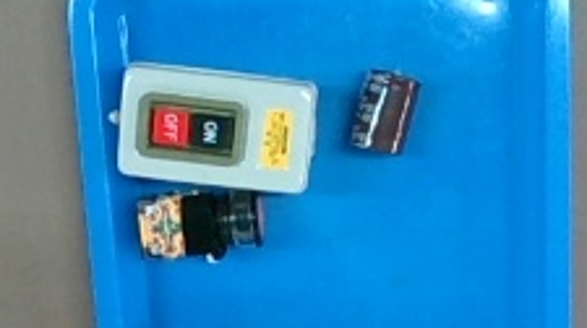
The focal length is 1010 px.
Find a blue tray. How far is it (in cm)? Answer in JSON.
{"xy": [403, 292], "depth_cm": 58.9}
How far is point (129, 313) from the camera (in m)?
0.565
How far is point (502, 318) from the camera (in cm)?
59.4
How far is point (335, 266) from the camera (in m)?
0.585
